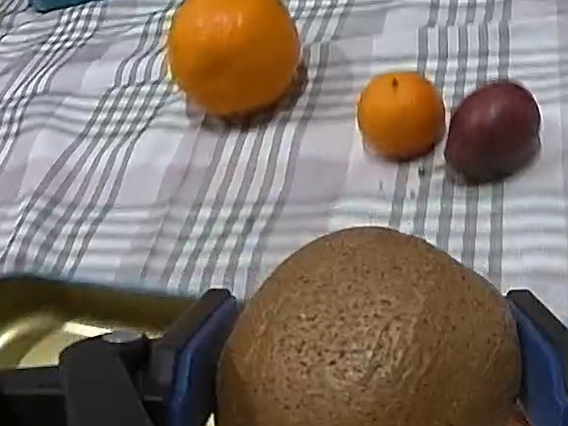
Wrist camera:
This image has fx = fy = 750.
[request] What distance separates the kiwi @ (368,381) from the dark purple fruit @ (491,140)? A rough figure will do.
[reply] Taking depth into account, the kiwi @ (368,381) and the dark purple fruit @ (491,140) are 212mm apart.
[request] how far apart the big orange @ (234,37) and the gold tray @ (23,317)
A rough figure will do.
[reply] The big orange @ (234,37) and the gold tray @ (23,317) are 169mm apart.
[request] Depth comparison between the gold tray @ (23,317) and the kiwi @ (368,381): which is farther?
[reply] In terms of distance to the camera, between the gold tray @ (23,317) and the kiwi @ (368,381) the larger belongs to the gold tray.
